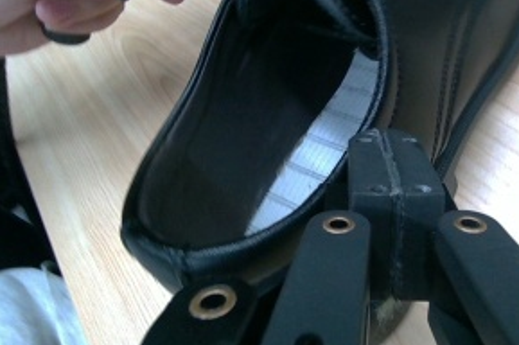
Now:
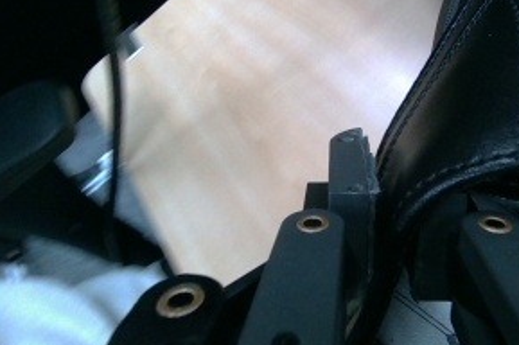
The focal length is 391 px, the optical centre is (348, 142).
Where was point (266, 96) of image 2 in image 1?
[173, 33]
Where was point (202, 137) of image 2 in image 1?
[100, 91]
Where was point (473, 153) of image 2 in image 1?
moved
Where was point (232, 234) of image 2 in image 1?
[119, 188]
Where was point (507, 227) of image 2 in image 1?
on the gripper
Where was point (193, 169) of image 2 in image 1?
[86, 127]
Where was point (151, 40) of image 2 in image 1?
hidden
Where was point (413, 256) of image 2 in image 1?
on the gripper
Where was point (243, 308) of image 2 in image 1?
on the gripper
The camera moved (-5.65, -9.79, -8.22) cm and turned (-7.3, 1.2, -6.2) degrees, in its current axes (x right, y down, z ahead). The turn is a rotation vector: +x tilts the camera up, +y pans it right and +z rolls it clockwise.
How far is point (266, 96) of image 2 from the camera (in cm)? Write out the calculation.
Same point in image 1: (173, 33)
Lens distortion: small
Without the rotation = (173, 33) rotated by (7.3, -1.2, 6.2) degrees = (171, -45)
Shift in y = -45 - 96 = -141 px
Pixels from centre = -45 - 142 = -187 px
Depth = (focal length * move down - pixels from centre * move ahead) / shift = (391 * (-9.79) - (-187) * (-8.22)) / (-141) = (-3827.89 - 1537.14) / (-141) = -5365.03 / (-141) = 38.0 cm
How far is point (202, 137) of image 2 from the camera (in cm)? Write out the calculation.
Same point in image 1: (100, 91)
Lens distortion: small
Without the rotation = (100, 91) rotated by (7.3, -1.2, 6.2) degrees = (91, 10)
Shift in y = 10 - 137 = -127 px
Pixels from centre = 10 - 142 = -132 px
Depth = (focal length * move down - pixels from centre * move ahead) / shift = (391 * (-9.79) - (-132) * (-8.22)) / (-127) = (-3827.89 - 1085.04) / (-127) = -4912.93 / (-127) = 38.7 cm
